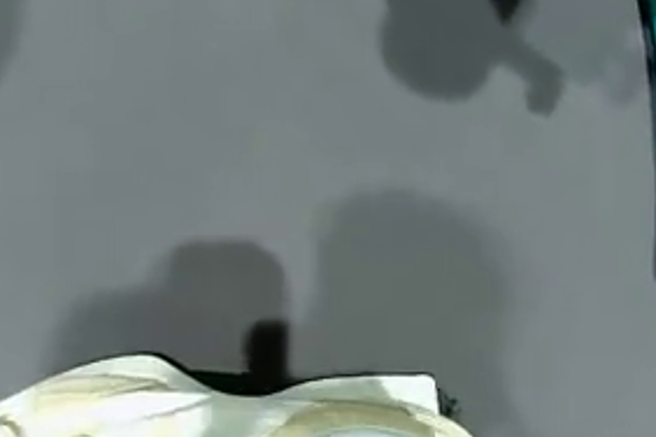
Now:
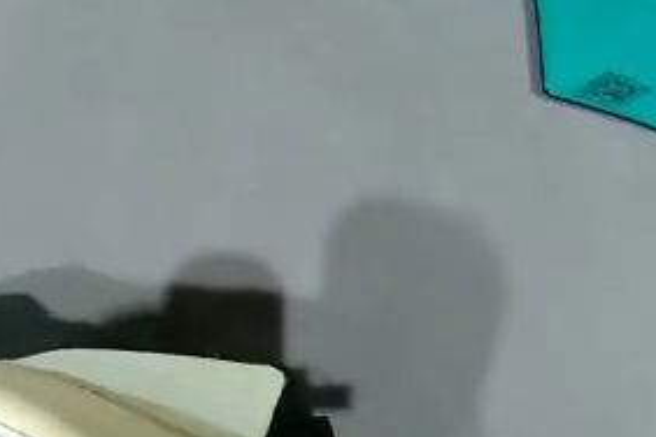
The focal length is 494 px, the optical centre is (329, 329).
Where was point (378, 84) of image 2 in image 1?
[517, 273]
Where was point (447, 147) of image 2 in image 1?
[575, 344]
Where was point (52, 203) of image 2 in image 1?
hidden
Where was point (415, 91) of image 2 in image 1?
[552, 281]
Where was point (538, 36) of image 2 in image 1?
out of view
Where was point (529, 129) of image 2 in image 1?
[647, 316]
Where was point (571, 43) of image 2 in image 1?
out of view
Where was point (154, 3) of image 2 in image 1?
[262, 137]
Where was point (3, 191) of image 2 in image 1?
[82, 364]
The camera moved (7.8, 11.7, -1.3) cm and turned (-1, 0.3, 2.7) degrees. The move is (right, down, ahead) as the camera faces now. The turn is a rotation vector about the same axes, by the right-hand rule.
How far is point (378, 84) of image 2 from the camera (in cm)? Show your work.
In image 1: (517, 273)
Lens distortion: too large to triangulate
Depth ≈ 29.5 cm
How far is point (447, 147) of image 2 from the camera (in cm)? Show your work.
In image 1: (575, 344)
Lens distortion: too large to triangulate
Depth ≈ 30.2 cm
